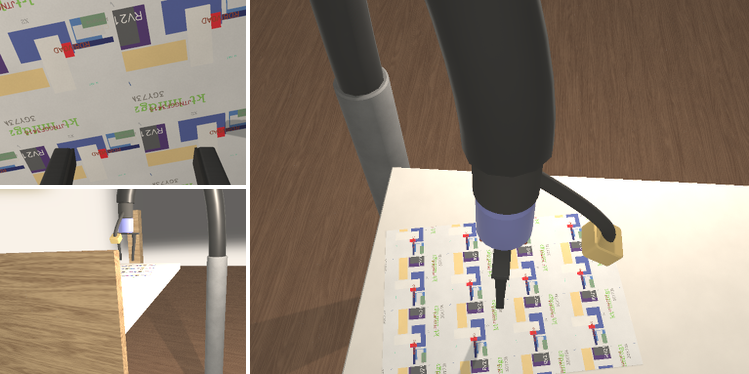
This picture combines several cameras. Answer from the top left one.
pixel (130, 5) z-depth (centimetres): 13.2
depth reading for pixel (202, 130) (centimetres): 17.7
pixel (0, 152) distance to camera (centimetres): 18.0
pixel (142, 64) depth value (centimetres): 15.0
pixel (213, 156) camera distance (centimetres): 11.8
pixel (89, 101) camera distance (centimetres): 16.2
